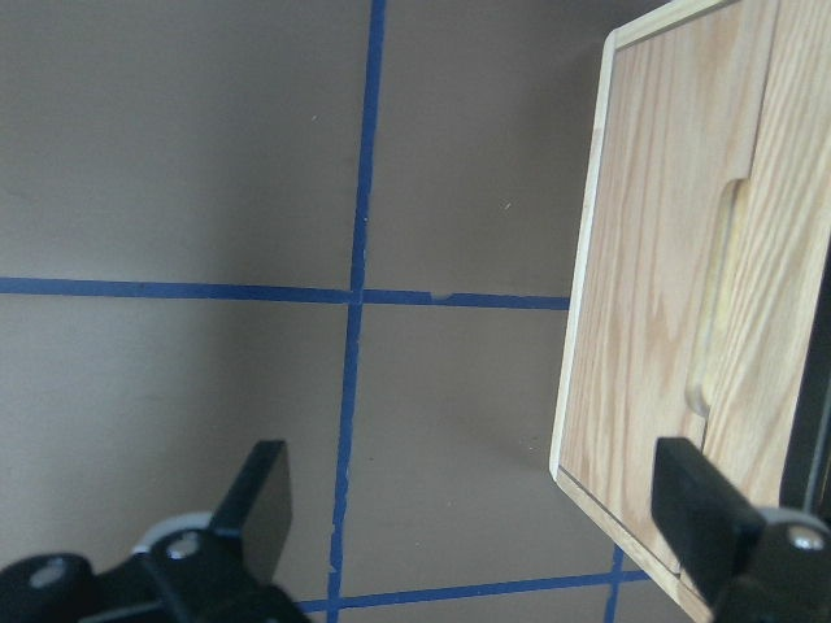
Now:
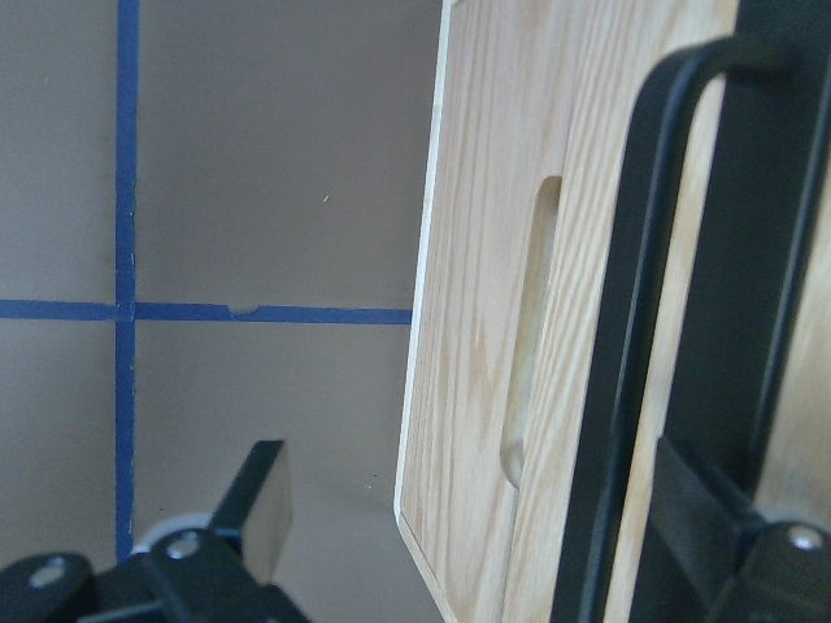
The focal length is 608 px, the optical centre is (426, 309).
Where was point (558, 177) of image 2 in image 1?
[743, 179]
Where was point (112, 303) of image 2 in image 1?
[347, 289]
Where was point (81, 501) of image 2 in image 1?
[313, 449]
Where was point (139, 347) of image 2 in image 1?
[364, 324]
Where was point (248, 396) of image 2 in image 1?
[442, 367]
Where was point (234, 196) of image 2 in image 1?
[440, 204]
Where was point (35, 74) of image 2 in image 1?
[305, 112]
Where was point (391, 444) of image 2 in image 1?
[550, 411]
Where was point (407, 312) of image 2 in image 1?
[565, 299]
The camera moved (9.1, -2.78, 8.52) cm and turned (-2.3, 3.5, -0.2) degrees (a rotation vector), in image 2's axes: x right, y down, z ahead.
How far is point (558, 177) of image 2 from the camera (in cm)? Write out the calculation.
Match in image 1: (743, 179)
Lens distortion: small
Corrected for the turn = (743, 179) rotated by (2.3, -3.5, 0.2) degrees = (700, 158)
Parallax in x = 700 − 558 = 142 px
Pixels from centre = 700 − 426 = 274 px
Depth = (focal length × move right − pixels from centre × move ahead) / parallax = (608 × 9.1 − 274 × 8.52) / 142 = (5532.8 − 2334.48) / 142 = 3198.32 / 142 = 22.5 cm
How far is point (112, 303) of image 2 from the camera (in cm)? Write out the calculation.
Match in image 1: (347, 289)
Lens distortion: small
Corrected for the turn = (347, 289) rotated by (2.3, -3.5, 0.2) degrees = (309, 264)
Parallax in x = 309 − 112 = 197 px
Pixels from centre = 309 − 426 = -117 px
Depth = (focal length × move right − pixels from centre × move ahead) / parallax = (608 × 9.1 − (-117) × 8.52) / 197 = (5532.8 − (-996.84)) / 197 = 6529.64 / 197 = 33.1 cm
